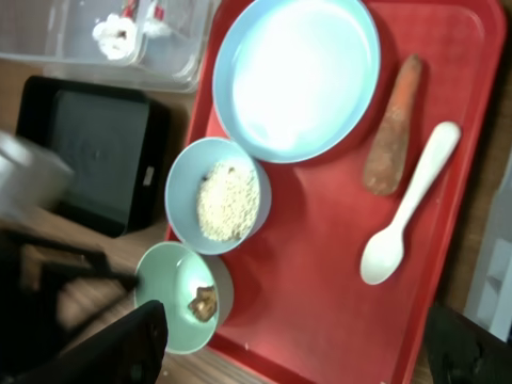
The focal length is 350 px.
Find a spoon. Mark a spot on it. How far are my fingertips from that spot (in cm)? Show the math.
Where the fingertips would meet: pixel (294, 318), depth ≈ 9.5 cm
Spoon: pixel (405, 218), depth ≈ 30.7 cm
Ahead = object depth - fingertip depth = 30.7 - 9.5 = 21.2 cm
Right of the fingertips ≈ 9.8 cm
Down from the fingertips ≈ -1.1 cm
Straight-line distance = sqrt(ahead^2 + right^2 + down^2) = sqrt(21.2^2 + 9.8^2 + (-1.1)^2) = 23.4 cm
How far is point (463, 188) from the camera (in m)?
0.287
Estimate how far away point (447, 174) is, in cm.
30.3
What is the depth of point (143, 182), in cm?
41.6
